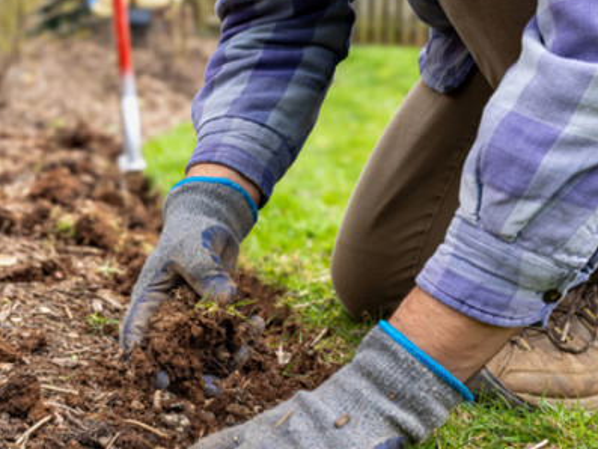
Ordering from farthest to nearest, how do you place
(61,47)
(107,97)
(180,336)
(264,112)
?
1. (61,47)
2. (107,97)
3. (264,112)
4. (180,336)

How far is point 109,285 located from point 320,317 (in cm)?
65

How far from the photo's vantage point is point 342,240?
2.67 metres

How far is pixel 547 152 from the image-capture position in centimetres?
149

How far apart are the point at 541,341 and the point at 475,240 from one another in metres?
0.83

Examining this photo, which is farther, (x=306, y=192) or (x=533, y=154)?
(x=306, y=192)

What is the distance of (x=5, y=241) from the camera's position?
2875 mm

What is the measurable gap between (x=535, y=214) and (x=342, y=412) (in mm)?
479

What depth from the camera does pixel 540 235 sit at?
1.52 meters

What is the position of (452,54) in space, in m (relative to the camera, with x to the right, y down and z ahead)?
(0.39, -0.44, 2.39)

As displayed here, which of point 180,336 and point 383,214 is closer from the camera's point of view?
point 180,336

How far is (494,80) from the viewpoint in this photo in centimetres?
201

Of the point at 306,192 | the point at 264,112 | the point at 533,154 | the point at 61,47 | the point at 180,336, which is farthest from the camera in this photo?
the point at 61,47

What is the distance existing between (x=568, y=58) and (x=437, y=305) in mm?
458

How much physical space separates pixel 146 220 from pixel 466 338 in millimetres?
2286

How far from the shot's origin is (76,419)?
6.13 feet

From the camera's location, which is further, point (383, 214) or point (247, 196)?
point (383, 214)

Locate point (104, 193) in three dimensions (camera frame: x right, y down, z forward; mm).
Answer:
(-861, -138, 3882)

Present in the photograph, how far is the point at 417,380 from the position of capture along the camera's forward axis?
1597mm

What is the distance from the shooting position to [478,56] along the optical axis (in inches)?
79.0

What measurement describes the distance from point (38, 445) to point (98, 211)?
6.01 ft

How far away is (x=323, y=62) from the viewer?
239 centimetres

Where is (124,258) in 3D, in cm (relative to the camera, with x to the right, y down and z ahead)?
(-58, 11, 294)
